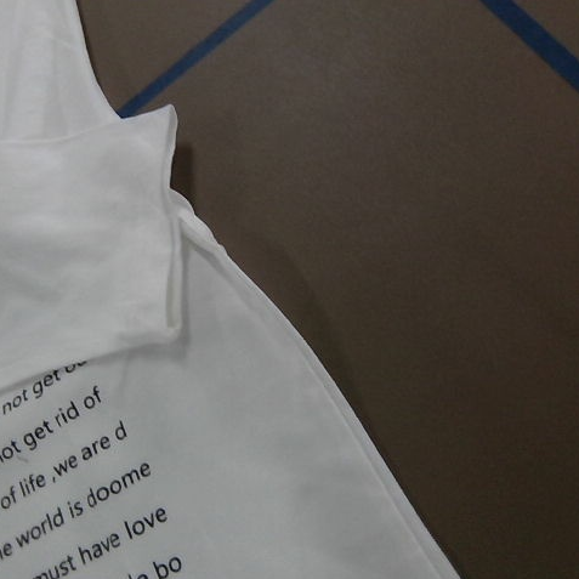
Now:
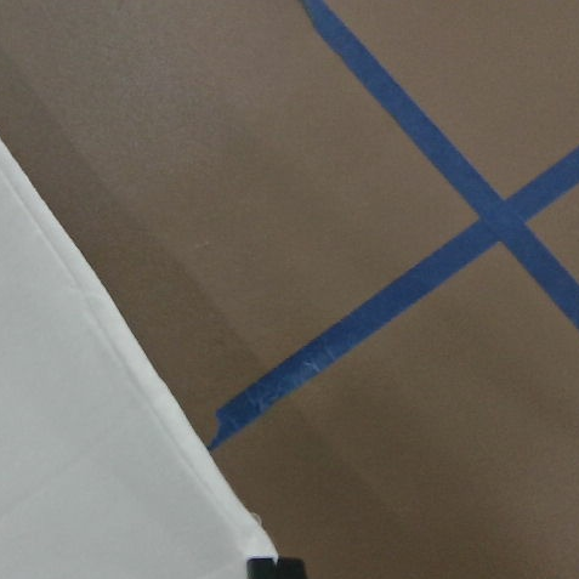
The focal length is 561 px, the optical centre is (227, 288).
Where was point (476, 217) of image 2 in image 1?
out of view
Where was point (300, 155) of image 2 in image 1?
out of view
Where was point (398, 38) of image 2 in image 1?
out of view
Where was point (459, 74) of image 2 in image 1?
out of view
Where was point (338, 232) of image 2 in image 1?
out of view
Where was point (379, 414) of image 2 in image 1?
out of view
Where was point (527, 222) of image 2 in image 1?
out of view
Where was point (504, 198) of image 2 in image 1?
out of view
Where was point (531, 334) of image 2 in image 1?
out of view
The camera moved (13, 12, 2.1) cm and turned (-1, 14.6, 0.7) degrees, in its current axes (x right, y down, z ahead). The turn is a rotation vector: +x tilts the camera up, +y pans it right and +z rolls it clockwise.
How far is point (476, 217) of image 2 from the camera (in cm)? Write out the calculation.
In image 1: out of view, so can't triangulate
Depth by eye ≈ 19.5 cm
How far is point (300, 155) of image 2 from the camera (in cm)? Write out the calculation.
In image 1: out of view, so can't triangulate
Depth by eye ≈ 20.8 cm
